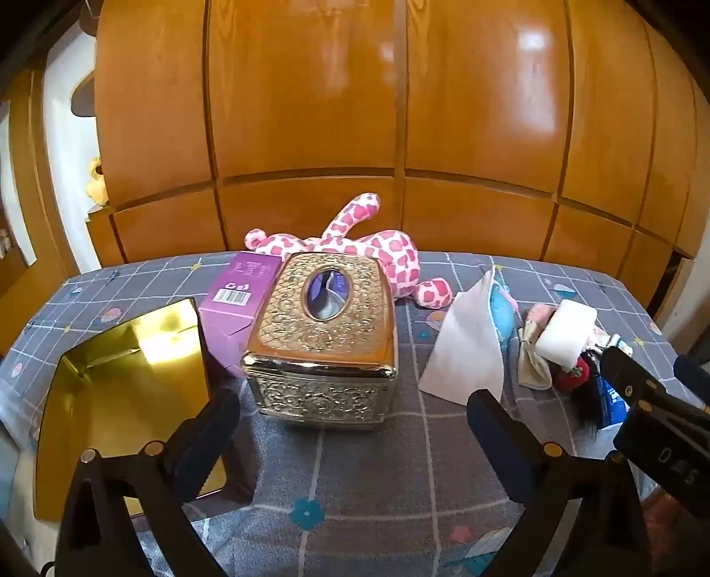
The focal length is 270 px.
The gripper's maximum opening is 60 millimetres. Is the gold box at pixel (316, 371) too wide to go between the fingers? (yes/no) yes
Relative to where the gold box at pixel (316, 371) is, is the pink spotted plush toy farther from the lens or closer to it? farther
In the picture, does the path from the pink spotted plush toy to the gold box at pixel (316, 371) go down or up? down
